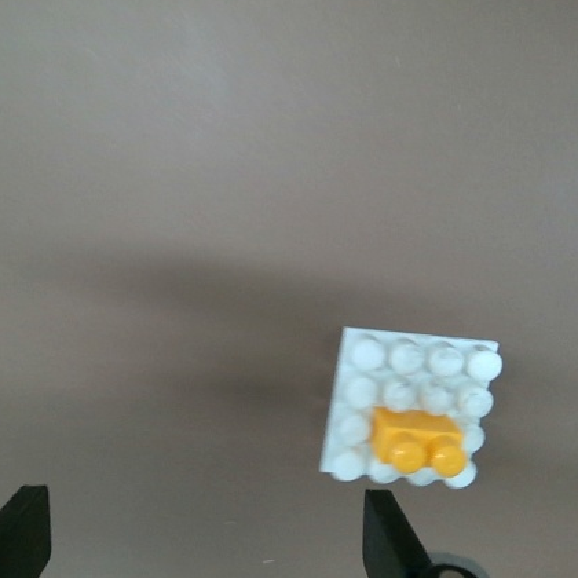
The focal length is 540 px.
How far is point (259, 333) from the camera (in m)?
0.421
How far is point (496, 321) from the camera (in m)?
0.431
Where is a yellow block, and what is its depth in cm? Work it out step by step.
Location: (413, 441)
Endpoints: (370, 438), (461, 447)
Apparent size = sqrt((461 - 370)^2 + (447 - 438)^2) = 91 px
Actual size ≈ 6.7 cm
Depth = focal length * actual size / apparent size = 540 * 6.7 / 91 = 39.8 cm
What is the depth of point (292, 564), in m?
0.478
